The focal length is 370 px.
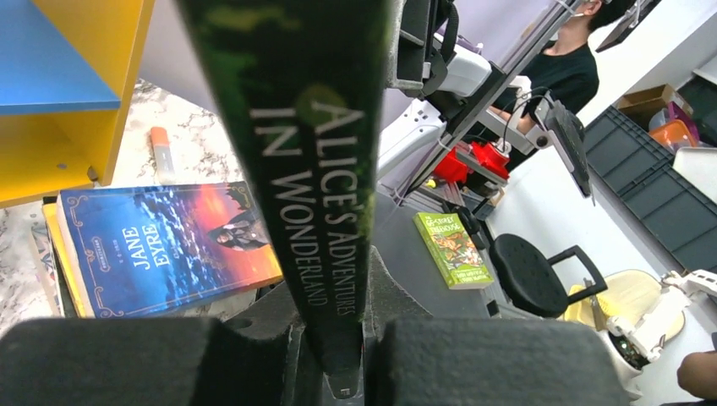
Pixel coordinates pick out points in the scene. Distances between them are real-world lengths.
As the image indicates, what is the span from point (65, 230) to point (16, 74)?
16.3 cm

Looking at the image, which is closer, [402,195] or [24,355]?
[24,355]

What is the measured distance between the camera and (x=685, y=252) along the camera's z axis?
6.314 ft

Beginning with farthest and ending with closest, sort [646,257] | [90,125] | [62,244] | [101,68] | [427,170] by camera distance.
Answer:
[646,257], [427,170], [90,125], [101,68], [62,244]

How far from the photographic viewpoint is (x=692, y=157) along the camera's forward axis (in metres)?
2.023

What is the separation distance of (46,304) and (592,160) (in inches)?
112.30

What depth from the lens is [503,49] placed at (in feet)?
2.323

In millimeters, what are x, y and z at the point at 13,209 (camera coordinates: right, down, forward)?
(-394, 2, 410)

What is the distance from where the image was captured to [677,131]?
213.8cm

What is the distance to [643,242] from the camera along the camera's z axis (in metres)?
2.089

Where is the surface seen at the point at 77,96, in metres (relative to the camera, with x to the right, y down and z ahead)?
(-0.299, -0.116, 0.380)

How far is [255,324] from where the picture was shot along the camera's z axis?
0.073 meters

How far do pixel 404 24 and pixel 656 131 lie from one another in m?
2.705

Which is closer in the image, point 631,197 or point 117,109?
point 117,109

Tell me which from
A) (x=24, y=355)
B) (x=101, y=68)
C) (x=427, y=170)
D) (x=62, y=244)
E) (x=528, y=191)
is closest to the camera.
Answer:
(x=24, y=355)

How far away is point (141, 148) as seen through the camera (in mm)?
571

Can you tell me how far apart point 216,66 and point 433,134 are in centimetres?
54.6

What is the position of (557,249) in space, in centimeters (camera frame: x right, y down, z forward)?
(134.4, 29.2, 249.7)

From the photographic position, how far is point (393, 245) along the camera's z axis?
773 mm

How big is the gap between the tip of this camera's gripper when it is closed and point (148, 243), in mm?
319

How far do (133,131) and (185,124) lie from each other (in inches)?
3.89

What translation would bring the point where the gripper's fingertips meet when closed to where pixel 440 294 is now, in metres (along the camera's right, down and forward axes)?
(0.169, 0.161, 0.602)

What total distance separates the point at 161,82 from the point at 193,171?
24.0 cm

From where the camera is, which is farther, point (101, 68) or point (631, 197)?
point (631, 197)

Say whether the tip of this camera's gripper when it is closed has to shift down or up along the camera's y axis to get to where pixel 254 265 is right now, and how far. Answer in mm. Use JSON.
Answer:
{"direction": "down", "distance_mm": 52}

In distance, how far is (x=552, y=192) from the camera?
2.649m

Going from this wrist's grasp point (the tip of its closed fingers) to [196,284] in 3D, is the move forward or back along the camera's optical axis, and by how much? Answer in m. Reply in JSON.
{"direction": "forward", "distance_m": 0.237}
